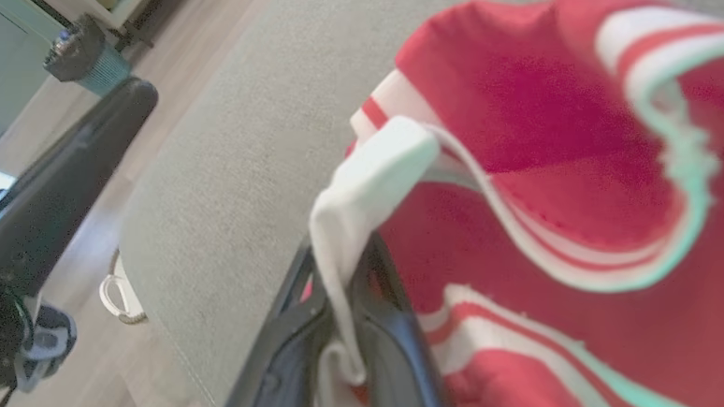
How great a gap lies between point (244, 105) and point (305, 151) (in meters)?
0.132

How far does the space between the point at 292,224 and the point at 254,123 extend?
130 millimetres

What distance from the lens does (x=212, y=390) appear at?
0.270 metres

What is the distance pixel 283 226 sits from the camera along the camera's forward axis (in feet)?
0.916

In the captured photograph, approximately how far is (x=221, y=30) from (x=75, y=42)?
0.663 m

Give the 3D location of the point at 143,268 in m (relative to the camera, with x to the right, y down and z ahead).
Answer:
(-0.186, 0.055, 0.382)

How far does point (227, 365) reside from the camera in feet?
0.880

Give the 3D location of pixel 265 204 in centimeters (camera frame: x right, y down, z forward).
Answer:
(-6.5, 0.1, 30.4)

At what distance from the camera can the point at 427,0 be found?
0.300m

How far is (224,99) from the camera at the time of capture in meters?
0.444

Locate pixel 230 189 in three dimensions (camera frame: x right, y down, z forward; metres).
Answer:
(-0.100, -0.011, 0.344)

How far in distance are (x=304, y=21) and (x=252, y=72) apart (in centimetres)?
6.8

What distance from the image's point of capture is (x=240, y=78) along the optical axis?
443 millimetres

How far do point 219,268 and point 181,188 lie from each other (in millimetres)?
125

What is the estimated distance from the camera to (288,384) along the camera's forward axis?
0.220 ft

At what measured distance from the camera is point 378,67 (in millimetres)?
295

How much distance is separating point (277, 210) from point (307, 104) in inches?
3.39

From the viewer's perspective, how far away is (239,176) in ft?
1.124
